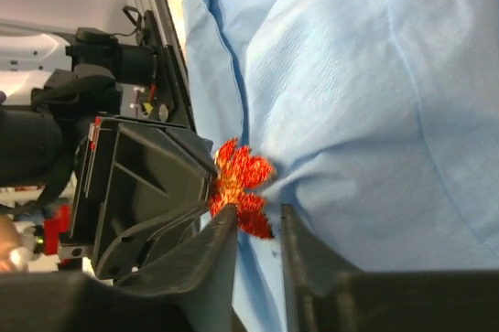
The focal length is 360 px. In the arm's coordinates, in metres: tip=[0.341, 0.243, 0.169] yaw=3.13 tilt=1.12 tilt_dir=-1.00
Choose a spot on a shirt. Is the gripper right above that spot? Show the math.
Shirt: at (390, 80)
Spot straight below the gripper: (258, 212)
Gap right in the image ≈ 0.027 m
Gap up in the image ≈ 0.056 m
Image right, in the arm's axes = (cos(yaw), sin(yaw)) = (cos(3.13), sin(3.13)) = (-1.000, 0.012)
Image up, in the arm's axes = (-sin(yaw), cos(yaw)) = (-0.012, -1.000)
Move = gap right × image right + gap up × image up = 0.027 × (-1.000, 0.012) + 0.056 × (-0.012, -1.000) = (-0.028, -0.056) m
Goal = tip + move = (0.341, 0.243) + (-0.028, -0.056) = (0.313, 0.187) m
Length of the move = √((-0.028)² + (-0.056)²) = 0.063 m
Lined up (within 0.02 m)? 0.063 ≥ 0.02, so no
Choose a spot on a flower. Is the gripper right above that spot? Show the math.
Flower: at (237, 183)
Spot straight below the gripper: (258, 212)
Gap right in the image ≈ -0.011 m
Gap up in the image ≈ 0.012 m
Image right, in the arm's axes = (cos(yaw), sin(yaw)) = (cos(3.13), sin(3.13)) = (-1.000, 0.012)
Image up, in the arm's axes = (-sin(yaw), cos(yaw)) = (-0.012, -1.000)
Move = gap right × image right + gap up × image up = -0.011 × (-1.000, 0.012) + 0.012 × (-0.012, -1.000) = (0.011, -0.012) m
Goal = tip + move = (0.341, 0.243) + (0.011, -0.012) = (0.352, 0.231) m
Length of the move = √(0.011² + (-0.012)²) = 0.016 m
Lined up (within 0.02 m)? 0.016 < 0.02, so yes
